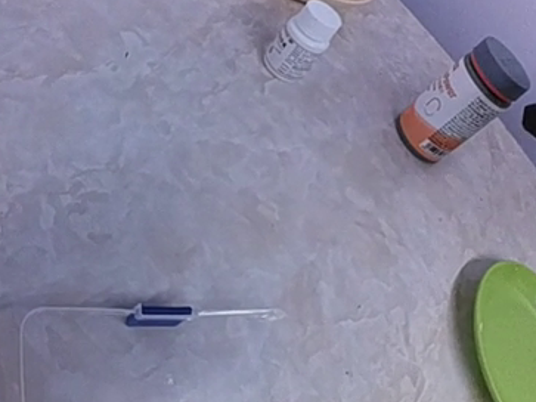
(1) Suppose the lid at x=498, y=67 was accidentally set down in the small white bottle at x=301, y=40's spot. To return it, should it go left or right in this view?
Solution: right
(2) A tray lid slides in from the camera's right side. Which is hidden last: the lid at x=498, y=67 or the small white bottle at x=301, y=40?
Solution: the small white bottle
